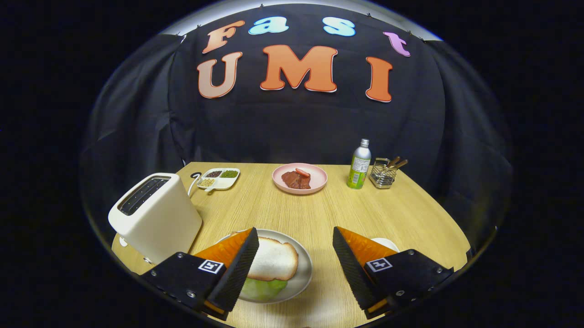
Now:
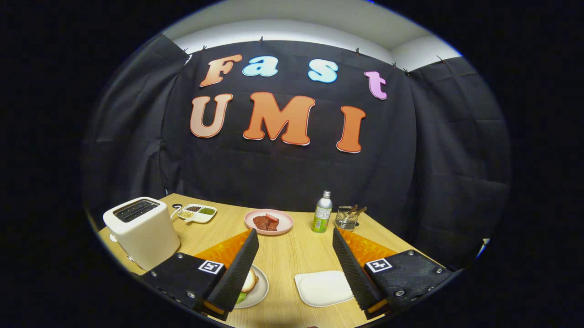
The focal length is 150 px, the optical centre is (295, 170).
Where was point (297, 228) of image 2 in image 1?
[332, 185]
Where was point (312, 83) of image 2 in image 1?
[330, 36]
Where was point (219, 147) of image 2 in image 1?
[234, 104]
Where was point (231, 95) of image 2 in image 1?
[240, 53]
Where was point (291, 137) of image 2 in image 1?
[316, 85]
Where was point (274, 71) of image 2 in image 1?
[285, 27]
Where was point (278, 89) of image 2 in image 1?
[293, 42]
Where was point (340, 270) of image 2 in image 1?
[383, 234]
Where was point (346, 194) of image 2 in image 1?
[381, 144]
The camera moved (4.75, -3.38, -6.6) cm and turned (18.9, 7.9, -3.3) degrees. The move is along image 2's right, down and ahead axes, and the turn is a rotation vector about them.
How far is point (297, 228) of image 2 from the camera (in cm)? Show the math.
Same point in image 1: (332, 185)
Lens distortion: too large to triangulate
Estimated depth ≈ 58.0 cm
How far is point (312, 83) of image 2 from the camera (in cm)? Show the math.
Same point in image 1: (330, 36)
Lens distortion: too large to triangulate
Estimated depth ≈ 74.5 cm
